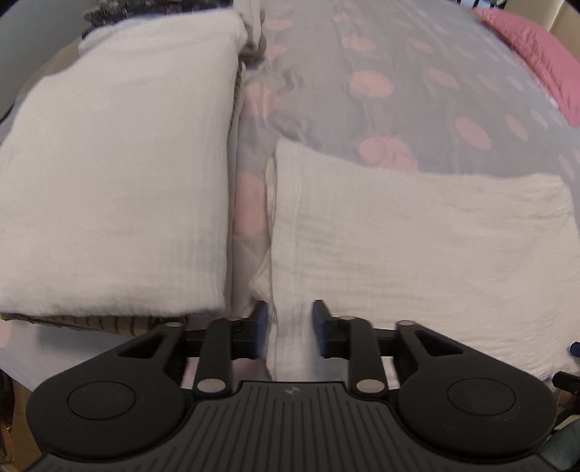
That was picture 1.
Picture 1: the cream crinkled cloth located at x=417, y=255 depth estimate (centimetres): 19.5
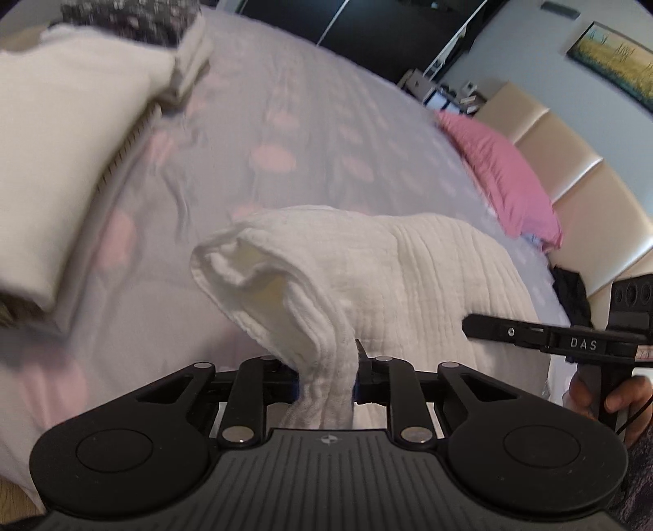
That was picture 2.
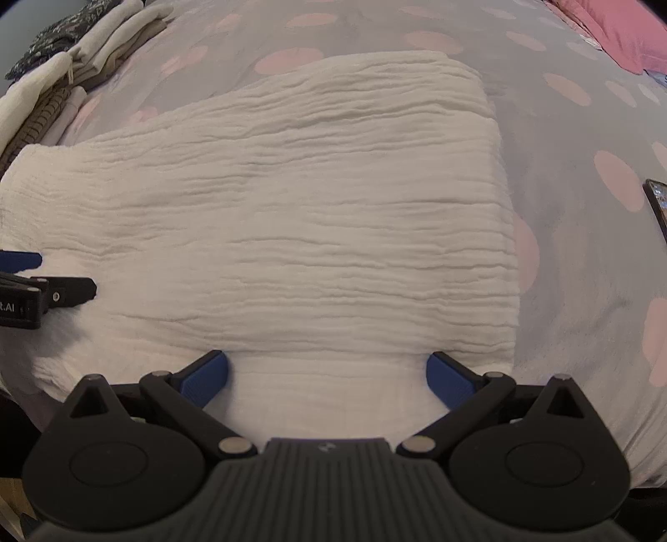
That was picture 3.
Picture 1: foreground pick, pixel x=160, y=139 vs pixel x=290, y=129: pixel x=160, y=139
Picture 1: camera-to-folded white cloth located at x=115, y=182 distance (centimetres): 11.7
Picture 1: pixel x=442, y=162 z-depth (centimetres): 29.5
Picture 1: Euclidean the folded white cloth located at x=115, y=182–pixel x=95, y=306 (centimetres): 6.3
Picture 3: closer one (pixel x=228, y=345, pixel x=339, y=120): pixel x=228, y=345
